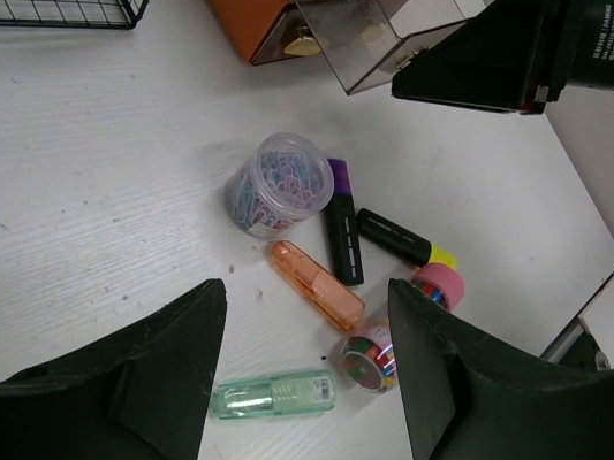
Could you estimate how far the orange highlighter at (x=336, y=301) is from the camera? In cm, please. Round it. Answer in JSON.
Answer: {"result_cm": 33}
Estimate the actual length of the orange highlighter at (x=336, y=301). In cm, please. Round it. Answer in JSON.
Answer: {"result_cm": 8}
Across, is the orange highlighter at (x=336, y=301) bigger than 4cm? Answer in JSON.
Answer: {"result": false}
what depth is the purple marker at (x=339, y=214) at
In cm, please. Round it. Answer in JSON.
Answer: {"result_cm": 36}
